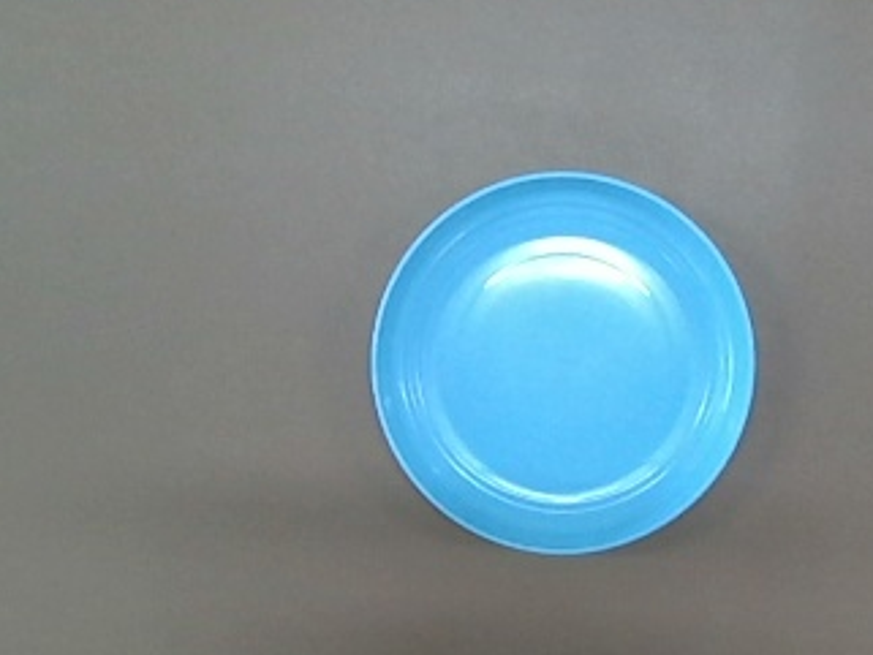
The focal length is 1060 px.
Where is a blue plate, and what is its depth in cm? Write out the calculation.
Position in the image: (564, 362)
Endpoints: (426, 500), (700, 227)
Apparent size = sqrt((700 - 426)^2 + (500 - 227)^2) = 387 px
Actual size: about 19.9 cm
Depth = focal length * actual size / apparent size = 1060 * 19.9 / 387 = 54.5 cm
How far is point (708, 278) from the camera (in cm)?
54.5
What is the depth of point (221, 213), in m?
0.55
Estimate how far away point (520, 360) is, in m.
0.56
